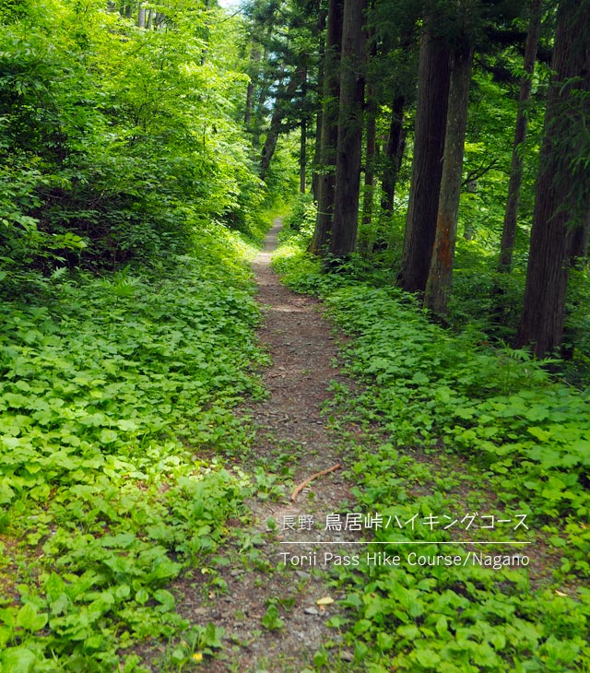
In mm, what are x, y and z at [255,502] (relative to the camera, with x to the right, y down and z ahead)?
(-309, 1312, 3785)

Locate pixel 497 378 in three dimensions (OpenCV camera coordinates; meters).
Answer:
(2.29, 0.47, 5.43)

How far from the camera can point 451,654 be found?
2.42 m

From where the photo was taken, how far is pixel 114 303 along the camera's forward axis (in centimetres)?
720

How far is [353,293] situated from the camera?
10.2 metres

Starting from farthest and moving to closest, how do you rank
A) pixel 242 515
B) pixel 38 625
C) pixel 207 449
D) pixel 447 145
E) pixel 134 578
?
pixel 447 145
pixel 207 449
pixel 242 515
pixel 134 578
pixel 38 625

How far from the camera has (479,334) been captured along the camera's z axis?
7.09 m

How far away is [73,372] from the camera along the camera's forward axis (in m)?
4.65

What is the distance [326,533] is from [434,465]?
4.49 feet

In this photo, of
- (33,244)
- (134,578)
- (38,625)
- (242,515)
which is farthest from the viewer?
(33,244)

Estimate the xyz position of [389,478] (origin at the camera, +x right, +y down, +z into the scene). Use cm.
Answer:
(80, 120, 408)

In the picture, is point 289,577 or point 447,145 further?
point 447,145

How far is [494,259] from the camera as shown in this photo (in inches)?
534

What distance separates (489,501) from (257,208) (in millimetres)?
27404

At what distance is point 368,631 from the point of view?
2.64 m

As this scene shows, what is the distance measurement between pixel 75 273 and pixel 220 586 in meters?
7.12

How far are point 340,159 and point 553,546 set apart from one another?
10979 millimetres

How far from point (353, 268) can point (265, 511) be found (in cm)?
908

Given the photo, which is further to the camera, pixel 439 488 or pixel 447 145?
pixel 447 145

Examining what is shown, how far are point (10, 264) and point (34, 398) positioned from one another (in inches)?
148

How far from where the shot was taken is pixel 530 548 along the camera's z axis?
3297mm

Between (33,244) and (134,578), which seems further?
(33,244)

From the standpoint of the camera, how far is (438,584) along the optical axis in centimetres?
293
